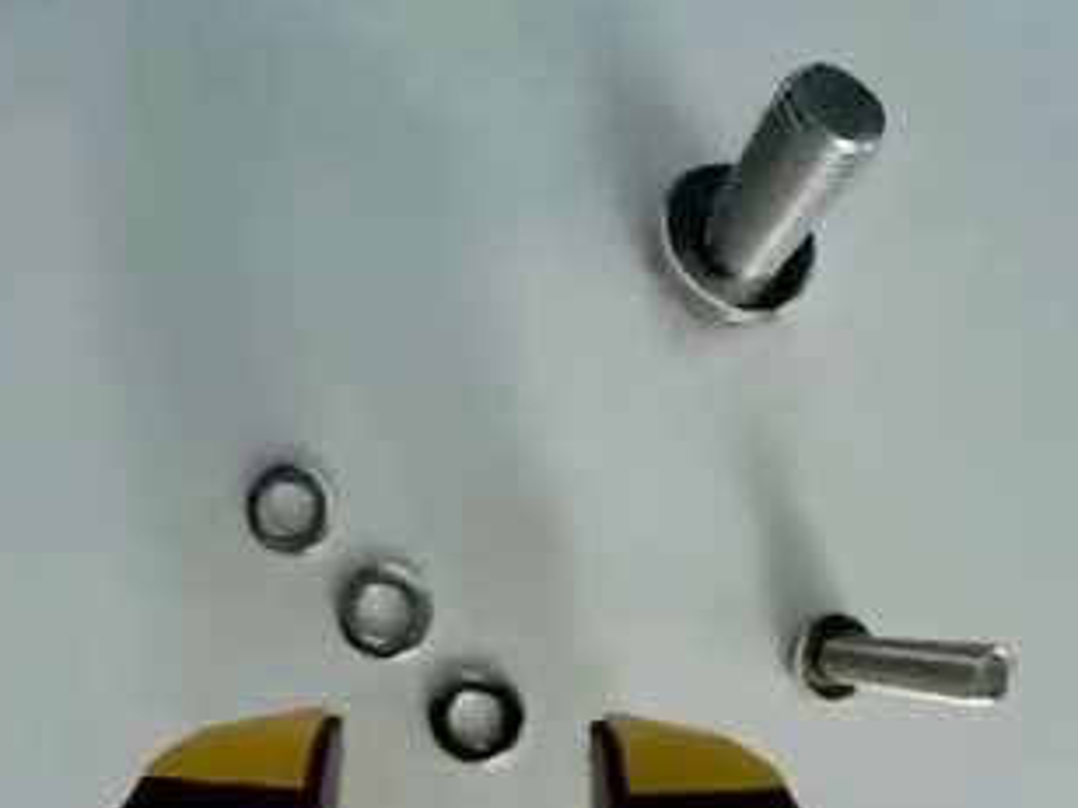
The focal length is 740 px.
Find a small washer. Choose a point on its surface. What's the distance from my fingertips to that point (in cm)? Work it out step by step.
Where the fingertips would meet: at (453, 741), depth ~ 12.5 cm
Small washer: at (386, 610), depth ~ 15.0 cm
Forward = object depth - fingertip depth = 15.0 - 12.5 = 2.5 cm
Right of the fingertips ~ -1.3 cm
Down from the fingertips ~ -1.8 cm
Straight-line distance = sqrt(forward**2 + right**2 + down**2) = sqrt(2.5**2 + (-1.3)**2 + (-1.8)**2) = 3.3 cm
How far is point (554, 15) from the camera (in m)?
0.190
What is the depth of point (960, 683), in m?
0.088
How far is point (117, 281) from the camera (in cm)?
17.4
